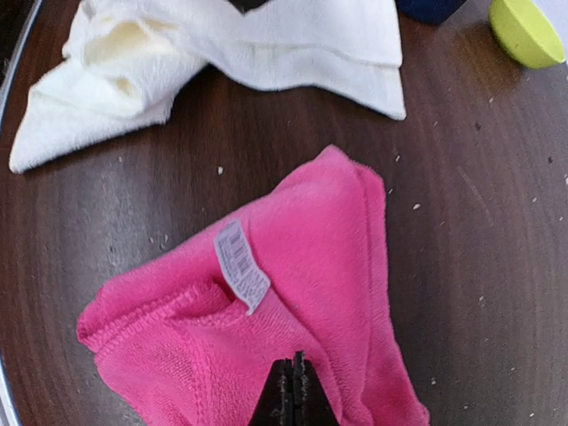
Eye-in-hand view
Is it wrong to say the dark blue cup isn't to the right of the white tag at (249, 283)?
Answer:
Yes
Measuring sideways from the dark blue cup, which edge of the frame, left or right, could a ruler reach only in the longest distance?
Answer:
Left
